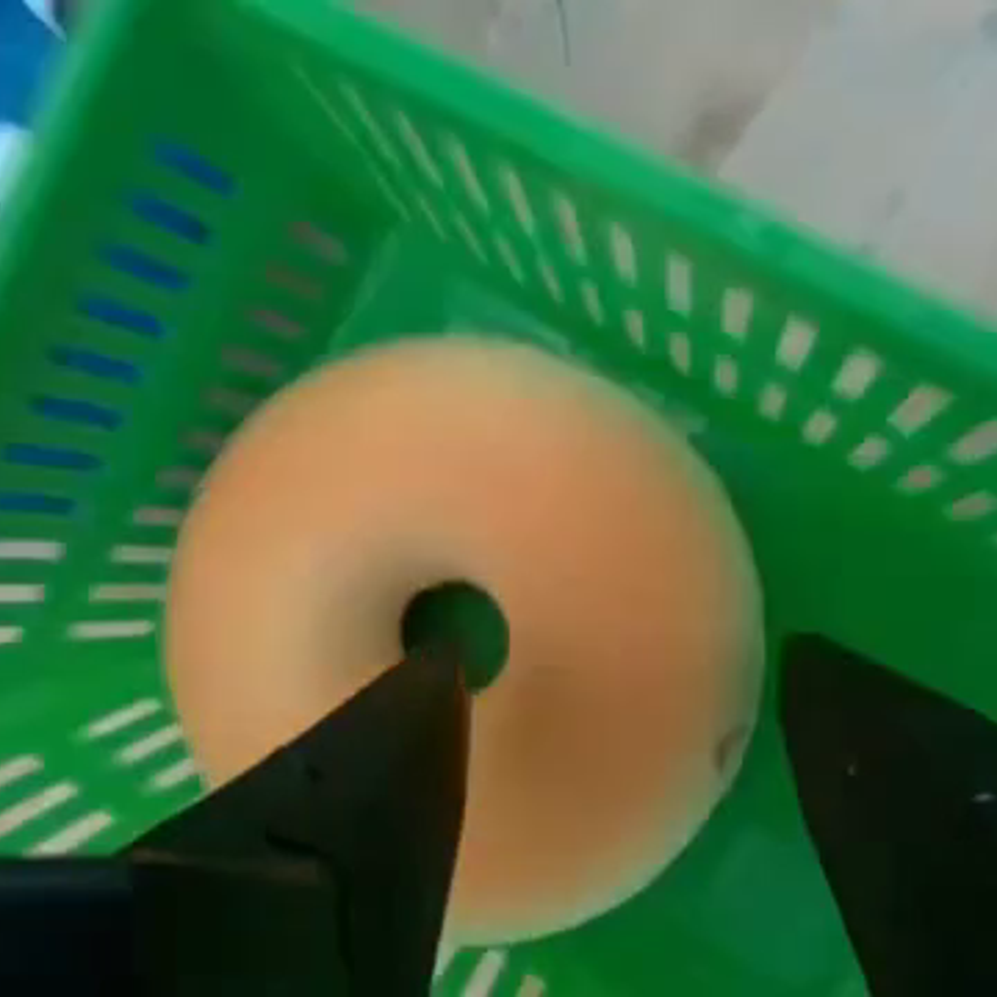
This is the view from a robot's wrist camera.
fingertip offset to the tan donut seen at (x=533, y=502):
left: 0.4 inches, up: 0.8 inches and forward: 0.2 inches
fingertip offset to the green basket seen at (x=976, y=472):
right: 1.6 inches, up: 0.9 inches and forward: 0.1 inches
